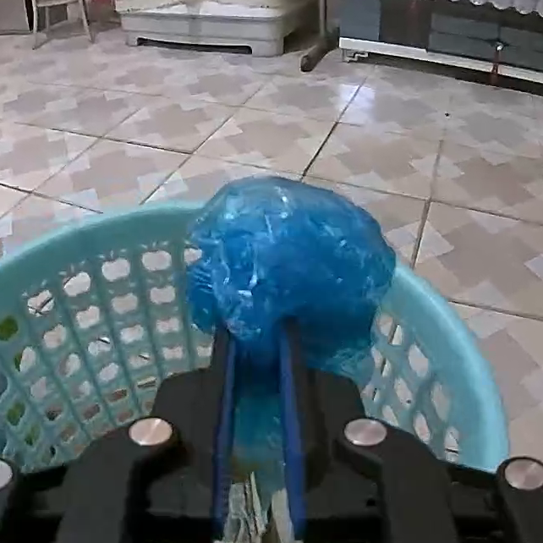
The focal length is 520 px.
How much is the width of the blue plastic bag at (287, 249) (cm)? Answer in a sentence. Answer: I'd estimate 4.7 centimetres.
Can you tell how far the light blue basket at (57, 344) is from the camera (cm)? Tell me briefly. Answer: About 26.5 centimetres from the camera.
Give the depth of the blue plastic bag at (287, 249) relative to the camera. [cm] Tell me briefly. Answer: Looks like 12.3 centimetres.
